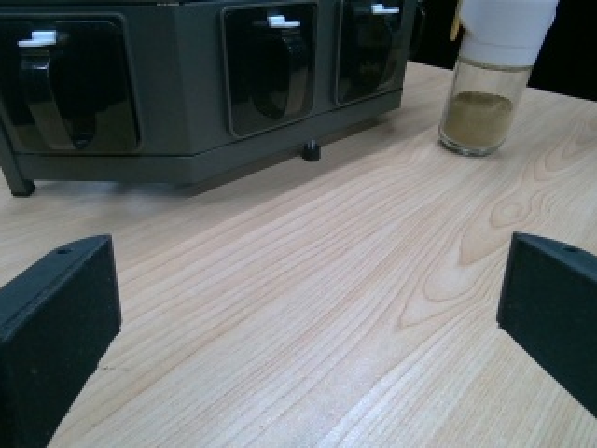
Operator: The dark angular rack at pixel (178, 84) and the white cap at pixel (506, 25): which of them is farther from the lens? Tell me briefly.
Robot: The more distant is the white cap.
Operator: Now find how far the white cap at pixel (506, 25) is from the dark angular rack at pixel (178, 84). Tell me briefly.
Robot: Somewhere around 253 millimeters.
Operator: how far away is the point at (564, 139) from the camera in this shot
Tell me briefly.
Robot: 467 millimeters.
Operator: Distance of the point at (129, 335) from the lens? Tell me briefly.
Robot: 191 millimeters or so.
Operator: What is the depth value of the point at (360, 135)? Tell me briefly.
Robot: It's roughly 431 millimeters from the lens.
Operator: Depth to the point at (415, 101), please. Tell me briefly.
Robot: About 549 millimeters.
